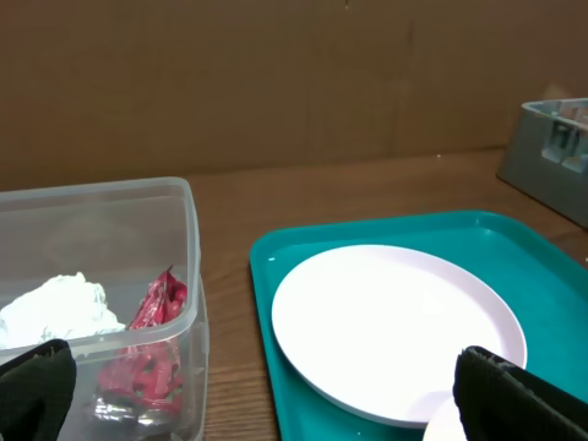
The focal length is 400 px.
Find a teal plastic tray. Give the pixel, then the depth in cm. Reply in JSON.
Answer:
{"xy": [572, 288], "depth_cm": 37.7}

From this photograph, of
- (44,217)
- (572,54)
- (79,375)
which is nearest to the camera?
(79,375)

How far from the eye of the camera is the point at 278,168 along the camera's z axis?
621 millimetres

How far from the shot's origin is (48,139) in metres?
0.532

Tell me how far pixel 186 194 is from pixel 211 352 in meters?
0.125

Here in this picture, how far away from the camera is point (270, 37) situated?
0.529m

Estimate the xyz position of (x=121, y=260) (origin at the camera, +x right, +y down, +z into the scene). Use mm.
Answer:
(-159, 37, 356)

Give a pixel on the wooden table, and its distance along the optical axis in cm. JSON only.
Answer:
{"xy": [229, 216], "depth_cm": 49.2}

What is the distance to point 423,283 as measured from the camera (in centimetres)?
36.7

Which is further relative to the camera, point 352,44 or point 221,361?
point 352,44

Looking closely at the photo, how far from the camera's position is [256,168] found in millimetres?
619

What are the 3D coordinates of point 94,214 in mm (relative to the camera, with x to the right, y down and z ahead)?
(-169, -5, 327)

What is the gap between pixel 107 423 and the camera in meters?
0.218

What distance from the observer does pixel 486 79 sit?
2.066 ft

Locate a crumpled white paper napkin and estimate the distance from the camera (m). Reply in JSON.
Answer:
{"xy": [52, 312], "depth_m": 0.271}

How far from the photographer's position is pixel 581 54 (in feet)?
2.116

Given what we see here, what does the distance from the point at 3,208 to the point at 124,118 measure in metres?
0.269

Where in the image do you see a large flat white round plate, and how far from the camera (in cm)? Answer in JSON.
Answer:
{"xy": [395, 326], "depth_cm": 32.8}

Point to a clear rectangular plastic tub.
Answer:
[33,245]

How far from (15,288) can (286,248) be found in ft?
0.855

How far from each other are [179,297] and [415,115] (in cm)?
47.6

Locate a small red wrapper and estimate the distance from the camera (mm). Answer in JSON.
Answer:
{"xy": [161, 301], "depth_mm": 309}

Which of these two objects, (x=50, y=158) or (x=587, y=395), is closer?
(x=587, y=395)
